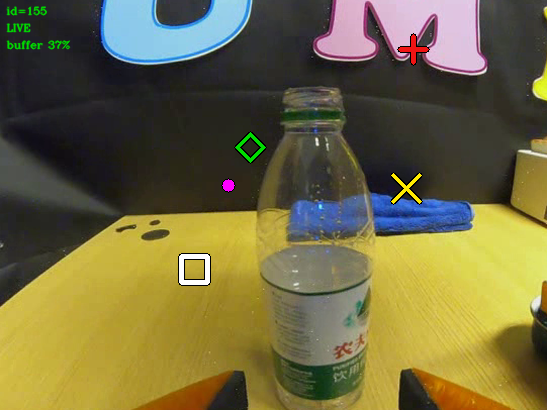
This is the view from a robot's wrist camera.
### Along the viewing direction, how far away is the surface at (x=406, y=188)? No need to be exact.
Roughly 600mm

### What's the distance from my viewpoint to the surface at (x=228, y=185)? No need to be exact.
Roughly 593mm

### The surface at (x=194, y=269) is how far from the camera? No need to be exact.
Roughly 410mm

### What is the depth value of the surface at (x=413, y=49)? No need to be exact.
Roughly 480mm

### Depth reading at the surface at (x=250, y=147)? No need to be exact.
Roughly 562mm

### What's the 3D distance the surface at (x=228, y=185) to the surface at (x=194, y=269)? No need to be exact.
Roughly 229mm

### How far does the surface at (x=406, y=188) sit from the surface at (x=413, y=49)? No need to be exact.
Roughly 309mm

